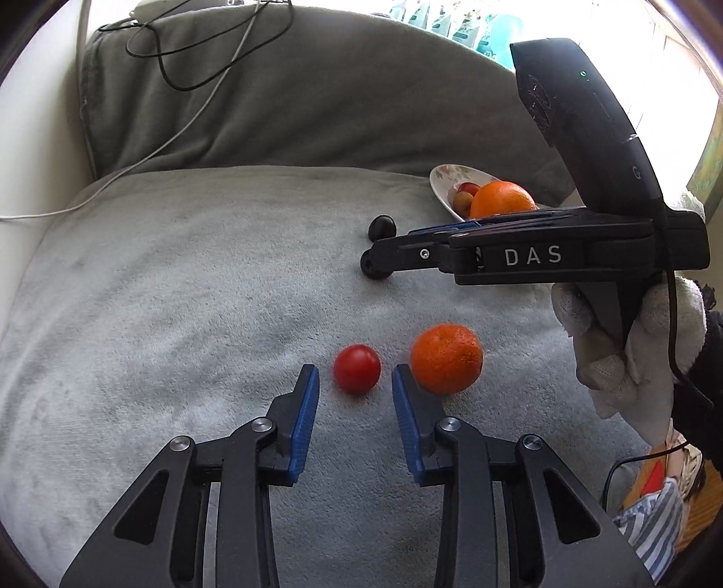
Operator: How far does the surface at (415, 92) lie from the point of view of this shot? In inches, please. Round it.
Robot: About 10 inches.
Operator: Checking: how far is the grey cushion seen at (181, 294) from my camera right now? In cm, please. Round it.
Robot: Estimated at 15 centimetres.
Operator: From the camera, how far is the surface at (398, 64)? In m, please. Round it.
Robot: Looks like 0.23 metres.
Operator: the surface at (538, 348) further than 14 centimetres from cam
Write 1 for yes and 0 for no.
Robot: 1
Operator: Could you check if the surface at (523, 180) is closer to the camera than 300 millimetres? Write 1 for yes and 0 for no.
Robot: 0
